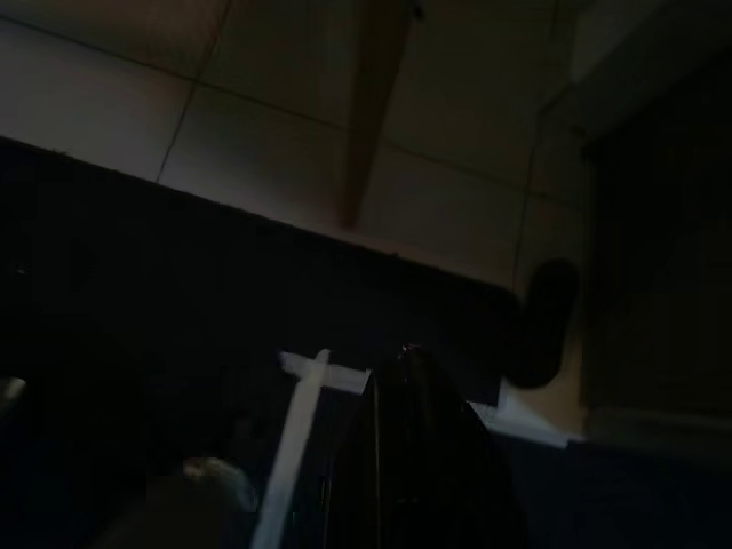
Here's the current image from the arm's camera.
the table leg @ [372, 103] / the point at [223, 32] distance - 0.44 metres.
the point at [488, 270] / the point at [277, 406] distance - 0.39 metres.
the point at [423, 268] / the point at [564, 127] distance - 0.39 metres.
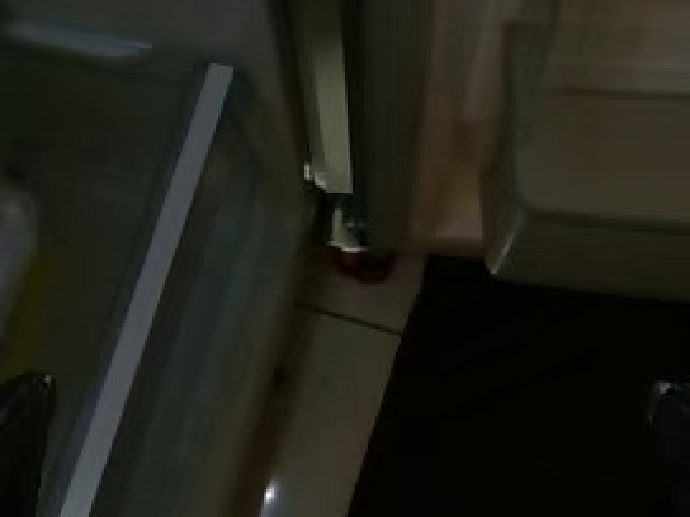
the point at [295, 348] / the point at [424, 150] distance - 0.32 metres.
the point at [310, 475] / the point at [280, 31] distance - 0.42 metres.
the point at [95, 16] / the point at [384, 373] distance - 0.42 metres.
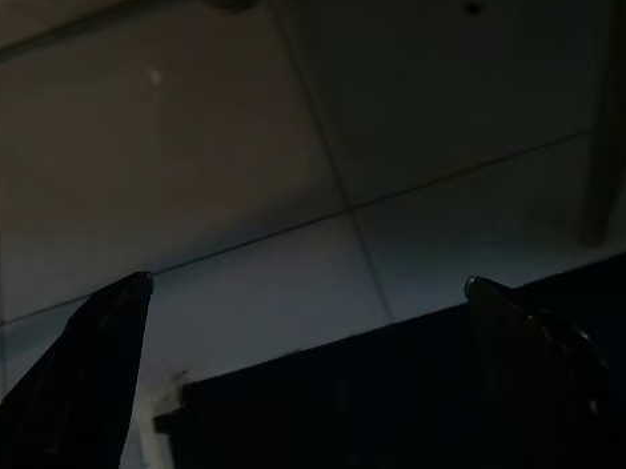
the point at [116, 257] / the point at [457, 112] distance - 0.59 metres.
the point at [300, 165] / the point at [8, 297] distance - 0.51 metres.
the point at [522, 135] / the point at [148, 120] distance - 0.61 metres.
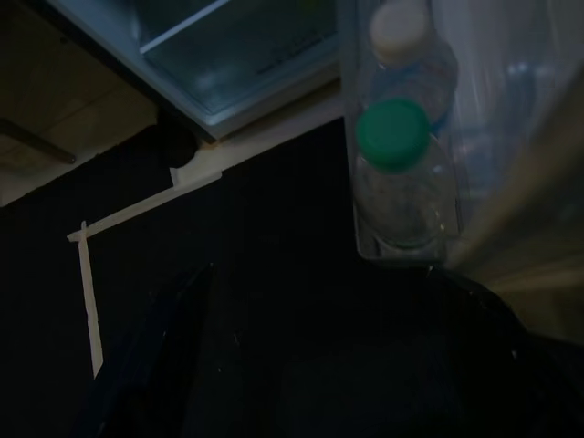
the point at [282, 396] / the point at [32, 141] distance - 0.85 metres.
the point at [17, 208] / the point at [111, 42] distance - 0.72 metres.
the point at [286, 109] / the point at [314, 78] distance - 0.09 metres.
